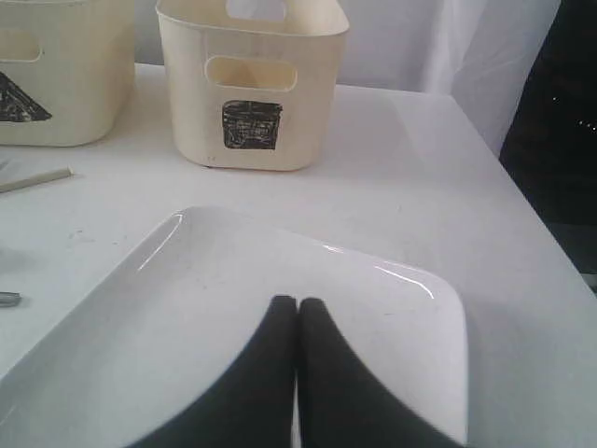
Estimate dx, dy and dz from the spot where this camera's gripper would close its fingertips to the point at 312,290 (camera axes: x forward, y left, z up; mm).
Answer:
(230, -12, -33)

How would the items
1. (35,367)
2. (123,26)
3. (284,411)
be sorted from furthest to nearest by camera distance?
(123,26), (35,367), (284,411)

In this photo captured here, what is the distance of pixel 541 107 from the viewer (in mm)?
1001

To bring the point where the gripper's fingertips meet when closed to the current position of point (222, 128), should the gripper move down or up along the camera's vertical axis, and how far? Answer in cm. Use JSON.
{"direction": "up", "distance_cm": 10.7}

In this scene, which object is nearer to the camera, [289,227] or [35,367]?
[35,367]

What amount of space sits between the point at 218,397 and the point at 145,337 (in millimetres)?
255

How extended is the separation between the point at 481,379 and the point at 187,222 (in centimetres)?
25.1

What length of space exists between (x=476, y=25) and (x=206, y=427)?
31.29 inches

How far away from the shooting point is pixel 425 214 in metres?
0.459

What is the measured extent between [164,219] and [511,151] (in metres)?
0.899

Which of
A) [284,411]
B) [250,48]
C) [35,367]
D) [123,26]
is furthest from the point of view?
[123,26]

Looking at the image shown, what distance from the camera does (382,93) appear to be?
2.379 ft

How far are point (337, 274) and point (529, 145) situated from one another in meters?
0.873

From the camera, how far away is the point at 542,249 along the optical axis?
0.427m

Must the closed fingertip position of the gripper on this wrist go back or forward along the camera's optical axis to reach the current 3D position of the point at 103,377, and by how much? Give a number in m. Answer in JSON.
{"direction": "forward", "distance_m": 0.157}

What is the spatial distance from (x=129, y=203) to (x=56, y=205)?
61 mm

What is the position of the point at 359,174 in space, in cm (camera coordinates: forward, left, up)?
(51.5, -7.0, 3.5)

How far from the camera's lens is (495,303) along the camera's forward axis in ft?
1.194

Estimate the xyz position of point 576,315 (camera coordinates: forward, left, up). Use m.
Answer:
(0.361, -0.217, -0.086)

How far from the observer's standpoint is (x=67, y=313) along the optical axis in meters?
0.287

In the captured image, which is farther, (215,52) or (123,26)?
(123,26)

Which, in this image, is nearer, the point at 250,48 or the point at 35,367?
the point at 35,367

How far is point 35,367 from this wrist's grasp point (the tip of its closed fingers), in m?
0.213

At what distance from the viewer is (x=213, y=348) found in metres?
0.300

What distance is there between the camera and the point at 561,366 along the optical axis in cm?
32.0

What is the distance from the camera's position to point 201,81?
415 millimetres

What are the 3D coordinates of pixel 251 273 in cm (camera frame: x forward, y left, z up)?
(36.0, 3.6, -5.4)
